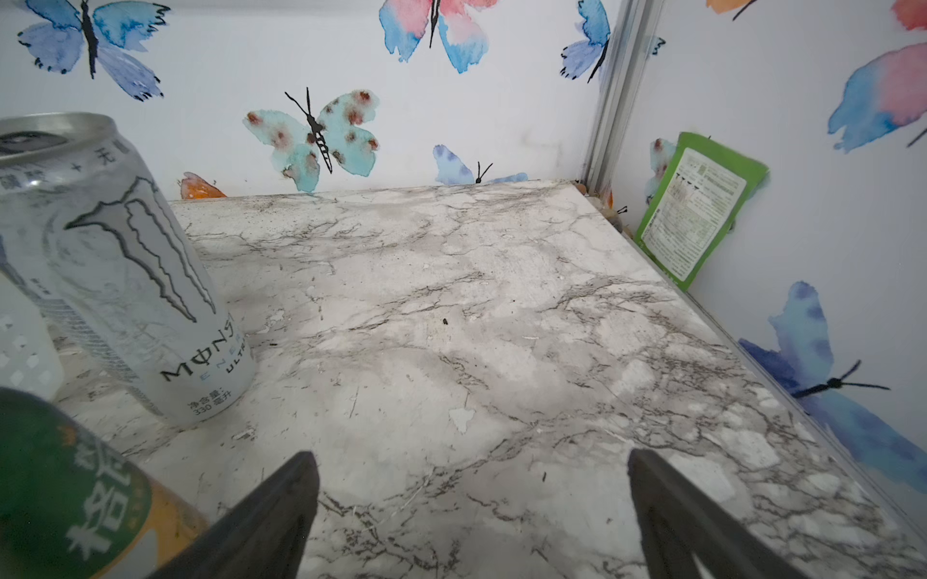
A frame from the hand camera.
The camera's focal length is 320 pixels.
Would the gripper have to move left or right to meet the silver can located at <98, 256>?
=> Left, judging by the image.
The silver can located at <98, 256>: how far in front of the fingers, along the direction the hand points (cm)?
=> Estimated 5.4 centimeters.
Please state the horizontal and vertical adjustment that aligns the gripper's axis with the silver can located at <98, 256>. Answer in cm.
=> It's 14.4 centimeters to the left and 4.2 centimeters up in the gripper's frame.
